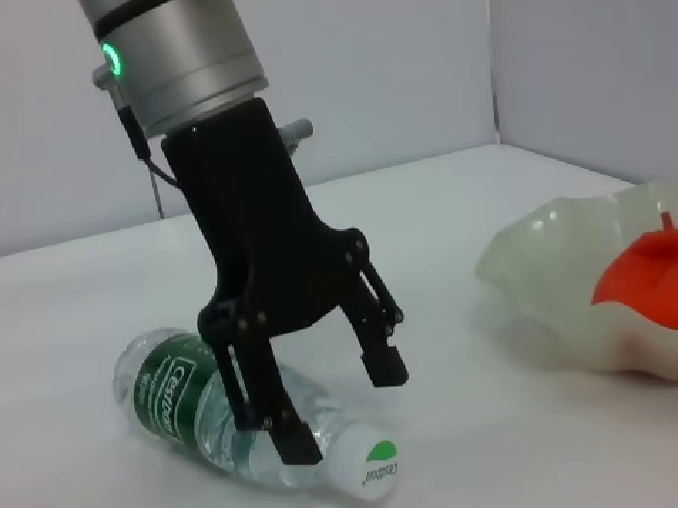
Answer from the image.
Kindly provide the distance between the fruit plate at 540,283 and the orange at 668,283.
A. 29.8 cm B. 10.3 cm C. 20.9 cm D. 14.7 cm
B
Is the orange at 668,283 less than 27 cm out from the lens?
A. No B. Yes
A
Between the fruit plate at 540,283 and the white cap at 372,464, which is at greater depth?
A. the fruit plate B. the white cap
A
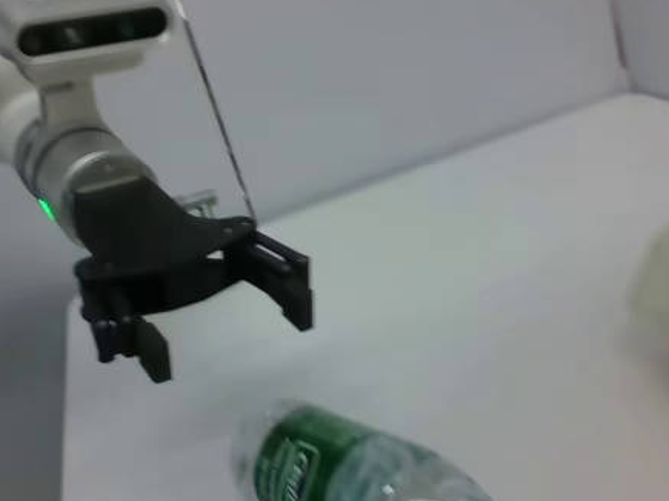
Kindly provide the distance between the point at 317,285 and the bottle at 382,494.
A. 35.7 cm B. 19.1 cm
A
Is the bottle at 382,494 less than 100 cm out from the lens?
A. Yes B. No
A
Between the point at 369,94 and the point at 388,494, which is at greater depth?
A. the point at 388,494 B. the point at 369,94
B
